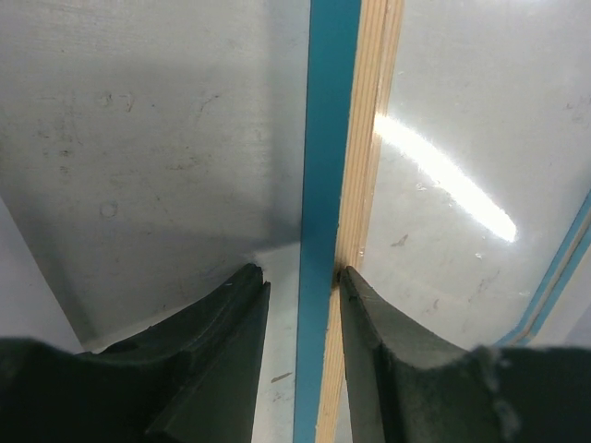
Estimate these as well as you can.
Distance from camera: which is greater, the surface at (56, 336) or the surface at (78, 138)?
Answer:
The surface at (56, 336)
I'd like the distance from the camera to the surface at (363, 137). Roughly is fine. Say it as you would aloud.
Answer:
One hundred twenty-nine millimetres
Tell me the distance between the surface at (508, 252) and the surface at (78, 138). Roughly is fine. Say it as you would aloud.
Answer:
Three hundred four millimetres
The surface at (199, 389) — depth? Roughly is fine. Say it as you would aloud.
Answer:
Seventy millimetres
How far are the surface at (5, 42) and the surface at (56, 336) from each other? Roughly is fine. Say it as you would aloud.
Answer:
Seventy-eight millimetres
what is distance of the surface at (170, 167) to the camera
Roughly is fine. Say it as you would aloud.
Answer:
One hundred eleven millimetres
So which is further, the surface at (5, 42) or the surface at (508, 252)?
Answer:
The surface at (508, 252)
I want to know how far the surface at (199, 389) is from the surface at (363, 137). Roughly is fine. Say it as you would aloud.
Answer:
Ninety millimetres
